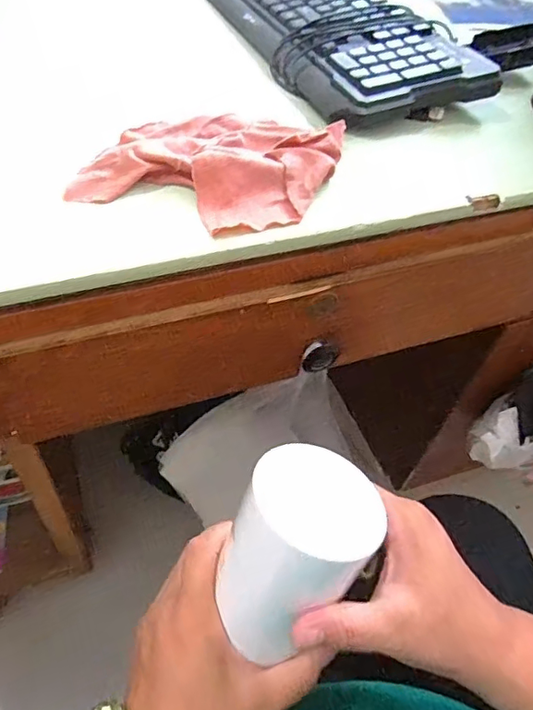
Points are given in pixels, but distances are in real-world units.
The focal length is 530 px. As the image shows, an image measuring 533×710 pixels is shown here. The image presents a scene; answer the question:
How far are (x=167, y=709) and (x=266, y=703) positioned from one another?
0.175 ft

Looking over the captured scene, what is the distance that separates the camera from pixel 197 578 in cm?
30.3

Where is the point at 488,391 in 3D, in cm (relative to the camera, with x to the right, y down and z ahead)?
(29.4, 4.9, 74.0)

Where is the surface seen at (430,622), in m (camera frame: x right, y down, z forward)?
(0.083, 0.137, 0.282)

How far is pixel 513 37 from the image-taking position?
1.872ft

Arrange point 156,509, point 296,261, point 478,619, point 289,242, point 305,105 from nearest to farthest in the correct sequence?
point 478,619 → point 289,242 → point 296,261 → point 305,105 → point 156,509

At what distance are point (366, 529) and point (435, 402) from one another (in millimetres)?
561

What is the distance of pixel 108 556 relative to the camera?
103.2 centimetres

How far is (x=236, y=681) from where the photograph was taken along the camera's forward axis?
0.29 meters

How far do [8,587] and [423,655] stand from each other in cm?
87.1

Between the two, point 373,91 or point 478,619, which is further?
point 373,91

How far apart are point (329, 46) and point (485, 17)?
316 mm

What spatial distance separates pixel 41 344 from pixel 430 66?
39.9 cm

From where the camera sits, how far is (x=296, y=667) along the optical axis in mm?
302

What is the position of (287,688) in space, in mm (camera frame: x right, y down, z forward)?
(11, 183, 298)

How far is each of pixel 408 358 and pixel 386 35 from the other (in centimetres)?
43.2

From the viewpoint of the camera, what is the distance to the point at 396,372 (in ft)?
2.75

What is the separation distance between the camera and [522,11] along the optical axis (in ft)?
2.27

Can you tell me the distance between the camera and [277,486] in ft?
0.88

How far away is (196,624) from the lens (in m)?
0.29

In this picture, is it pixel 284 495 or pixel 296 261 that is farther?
pixel 296 261

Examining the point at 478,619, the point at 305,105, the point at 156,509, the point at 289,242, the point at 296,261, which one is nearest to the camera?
the point at 478,619

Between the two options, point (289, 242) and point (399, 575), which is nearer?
point (399, 575)
